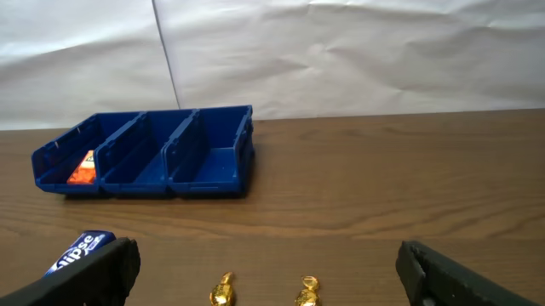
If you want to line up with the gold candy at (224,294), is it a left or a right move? left
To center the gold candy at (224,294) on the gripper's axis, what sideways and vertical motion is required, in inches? 1.7 in to the left, then 6.2 in down
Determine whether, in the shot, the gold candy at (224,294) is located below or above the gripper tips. below
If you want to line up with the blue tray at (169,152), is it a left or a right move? left
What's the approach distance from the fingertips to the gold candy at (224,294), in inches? 3.5 in
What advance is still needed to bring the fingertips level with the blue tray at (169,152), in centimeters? 25.6 cm
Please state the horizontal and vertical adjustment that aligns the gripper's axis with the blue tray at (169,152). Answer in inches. 5.6 in to the left, then 3.9 in down
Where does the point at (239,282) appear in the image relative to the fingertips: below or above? below
